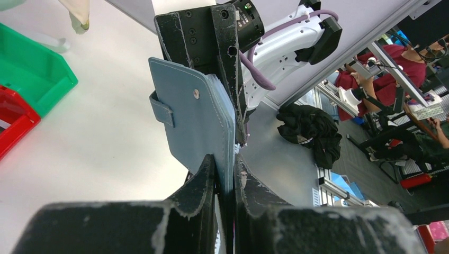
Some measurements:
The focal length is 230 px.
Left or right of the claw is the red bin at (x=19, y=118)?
left
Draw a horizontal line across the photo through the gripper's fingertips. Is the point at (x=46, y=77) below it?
no
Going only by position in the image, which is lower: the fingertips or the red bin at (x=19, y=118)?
the fingertips
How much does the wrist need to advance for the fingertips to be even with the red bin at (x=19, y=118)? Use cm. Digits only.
18.9
